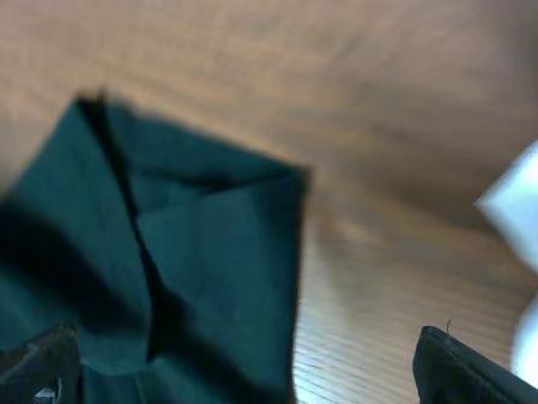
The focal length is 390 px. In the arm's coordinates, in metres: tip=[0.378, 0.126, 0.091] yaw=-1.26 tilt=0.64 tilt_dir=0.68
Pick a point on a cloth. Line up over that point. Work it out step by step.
Cloth: pixel (134, 245)
Spot straight below the gripper: (300, 318)
Gap right in the image ≈ -0.091 m
Gap up in the image ≈ 0.037 m
Image right, in the arm's axes = (cos(yaw), sin(yaw)) = (cos(-1.26), sin(-1.26)) = (0.306, -0.952)
Image up, in the arm's axes = (-sin(yaw), cos(yaw)) = (0.952, 0.306)
Move = gap right · image right + gap up · image up = -0.091 · (0.306, -0.952) + 0.037 · (0.952, 0.306) = (0.007, 0.098) m
New position = tip + move = (0.378, 0.126) + (0.007, 0.098) = (0.385, 0.224) m
Distance to move = √(0.007² + 0.098²) = 0.098 m
Lined up already (within 0.02 m)? 0.098 ≥ 0.02, so no
